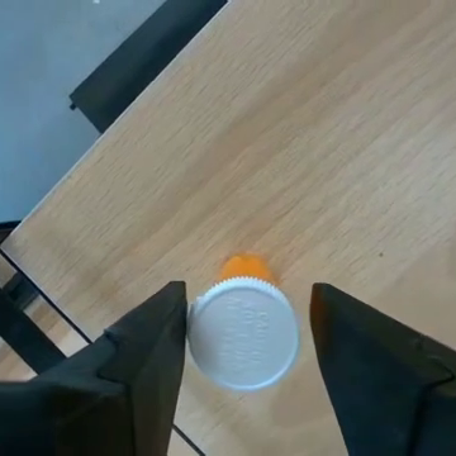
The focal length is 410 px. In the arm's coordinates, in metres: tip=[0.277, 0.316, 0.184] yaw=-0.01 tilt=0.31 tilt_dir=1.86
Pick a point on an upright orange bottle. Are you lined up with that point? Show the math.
Upright orange bottle: pixel (243, 332)
Spot straight below the gripper: (257, 303)
Offset right in the picture ≈ -0.002 m
Offset up in the picture ≈ -0.002 m
Picture right, in the arm's axes = (cos(yaw), sin(yaw)) = (cos(-0.01), sin(-0.01)) = (1.000, -0.010)
Picture up, in the arm's axes = (-sin(yaw), cos(yaw)) = (0.010, 1.000)
Move = offset right · picture right + offset up · picture up = -0.002 · (1.000, -0.010) + (-0.002) · (0.010, 1.000) = (-0.002, -0.002) m
Target = tip + move = (0.277, 0.316) + (-0.002, -0.002) = (0.275, 0.314) m
Distance to move = √((-0.002)² + (-0.002)²) = 0.003 m
Lined up (within 0.02 m)? 0.003 < 0.02, so yes
